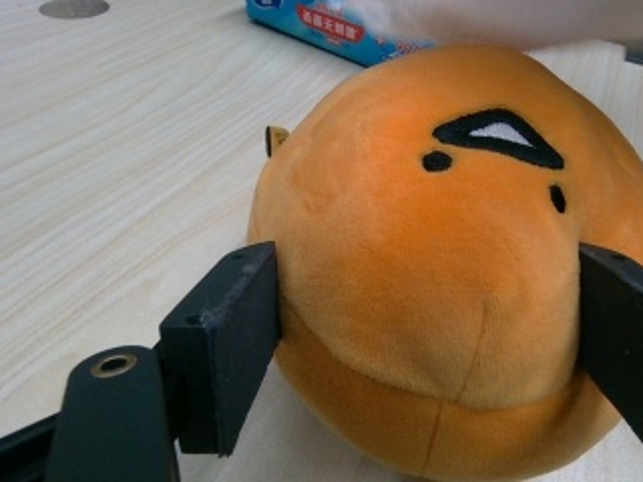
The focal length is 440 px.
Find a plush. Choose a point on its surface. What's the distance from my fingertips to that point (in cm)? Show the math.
Where the fingertips would meet: at (418, 270), depth ≈ 11.4 cm
Plush: at (455, 167), depth ≈ 8.0 cm
Ahead = object depth − fingertip depth = 8.0 − 11.4 = -3.4 cm
Right of the fingertips ≈ 0.4 cm
Down from the fingertips ≈ -2.1 cm
Total distance = √(ahead² + right² + down²) = √((-3.4)² + 0.4² + (-2.1)²) = 4.0 cm
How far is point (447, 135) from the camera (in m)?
0.084
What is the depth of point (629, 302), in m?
0.071
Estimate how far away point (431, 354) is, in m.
0.075
